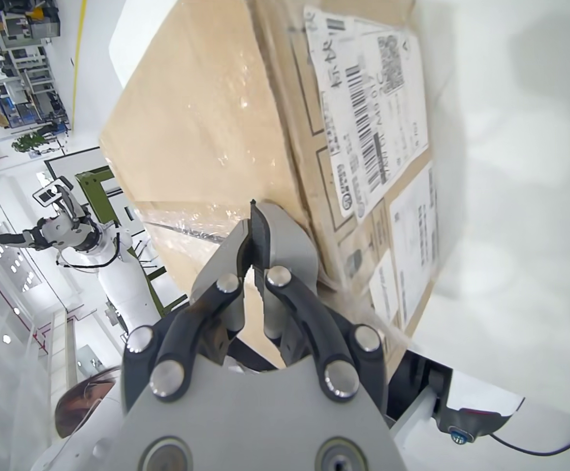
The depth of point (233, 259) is 3.7 inches.
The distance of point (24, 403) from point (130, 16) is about 250.4 inches.
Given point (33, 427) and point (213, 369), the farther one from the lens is point (33, 427).
